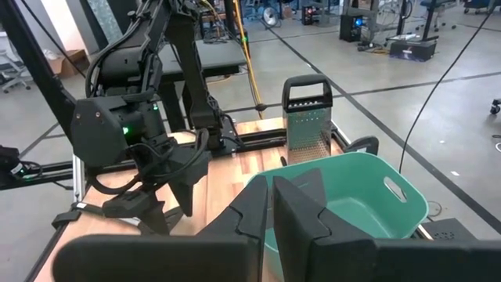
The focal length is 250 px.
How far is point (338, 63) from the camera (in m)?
4.066
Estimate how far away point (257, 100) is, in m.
1.409
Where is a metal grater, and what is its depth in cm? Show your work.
Position in the image: (307, 110)
Endpoints: (284, 120), (330, 117)
Span in pixels = sqrt((330 - 284)**2 + (120 - 117)**2) = 46 px
True span ~ 11.3 cm
Depth = focal length * true span / span in pixels = 250 * 11.3 / 46 = 61.4 cm
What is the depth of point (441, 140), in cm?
210.1
